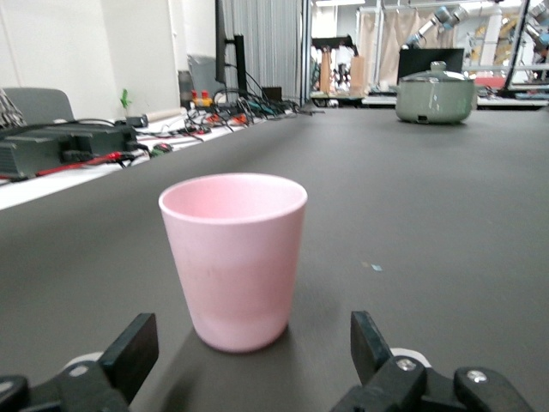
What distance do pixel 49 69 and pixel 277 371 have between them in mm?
2724

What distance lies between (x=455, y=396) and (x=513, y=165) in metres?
0.598

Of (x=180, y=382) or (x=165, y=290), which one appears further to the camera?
(x=165, y=290)

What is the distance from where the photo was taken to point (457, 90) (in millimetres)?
1031

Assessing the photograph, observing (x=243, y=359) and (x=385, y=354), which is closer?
(x=385, y=354)

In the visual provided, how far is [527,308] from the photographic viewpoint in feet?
0.693

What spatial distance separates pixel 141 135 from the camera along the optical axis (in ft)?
3.159

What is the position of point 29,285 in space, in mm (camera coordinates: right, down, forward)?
(-184, 56, 244)

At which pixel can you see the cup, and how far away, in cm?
(233, 258), 14.7 cm

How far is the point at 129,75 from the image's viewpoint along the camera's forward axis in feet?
8.806

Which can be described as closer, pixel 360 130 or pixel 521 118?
pixel 360 130

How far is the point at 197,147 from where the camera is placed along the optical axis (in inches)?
29.87

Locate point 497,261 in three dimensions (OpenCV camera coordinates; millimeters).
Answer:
(178, 42, 267)

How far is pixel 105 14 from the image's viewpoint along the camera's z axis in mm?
2565

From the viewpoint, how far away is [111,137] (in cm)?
64.9

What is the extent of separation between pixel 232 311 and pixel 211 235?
0.045 metres

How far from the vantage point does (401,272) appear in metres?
0.254

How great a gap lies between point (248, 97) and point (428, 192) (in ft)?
3.688
